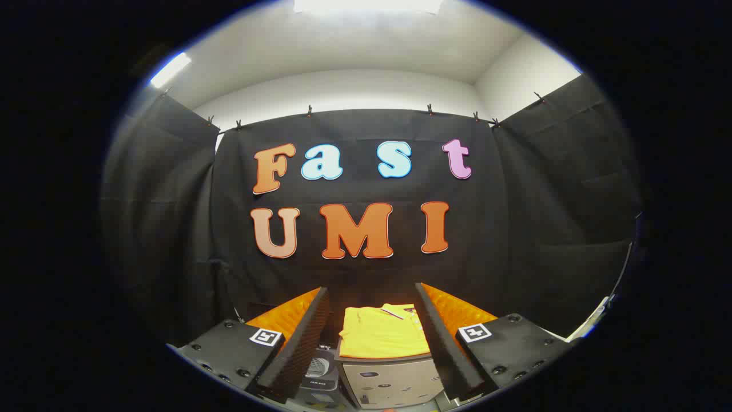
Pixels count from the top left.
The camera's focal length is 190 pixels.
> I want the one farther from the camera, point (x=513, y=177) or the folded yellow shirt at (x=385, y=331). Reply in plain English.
Of the pair point (x=513, y=177) and the folded yellow shirt at (x=385, y=331), the one farther out is point (x=513, y=177).
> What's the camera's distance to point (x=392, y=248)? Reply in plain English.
From the lens, point (x=392, y=248) is about 101 centimeters away.
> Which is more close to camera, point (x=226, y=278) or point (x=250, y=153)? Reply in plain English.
Comparing point (x=226, y=278) with point (x=250, y=153), the nearer to the camera is point (x=226, y=278).
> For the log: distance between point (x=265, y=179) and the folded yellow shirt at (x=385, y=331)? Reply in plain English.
A string stretched from point (x=265, y=179) to the folded yellow shirt at (x=385, y=331) would measure 108 centimeters.
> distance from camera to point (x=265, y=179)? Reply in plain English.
From where the picture was taken, point (x=265, y=179) is about 99 centimeters away.
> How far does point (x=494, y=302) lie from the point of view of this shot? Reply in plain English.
The range from the camera to point (x=494, y=302) is 102 centimeters.
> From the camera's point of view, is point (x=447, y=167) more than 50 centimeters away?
Yes
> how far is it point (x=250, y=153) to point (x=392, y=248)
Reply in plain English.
The 3D distance between point (x=250, y=153) and point (x=392, y=248) comes to 115 centimeters.
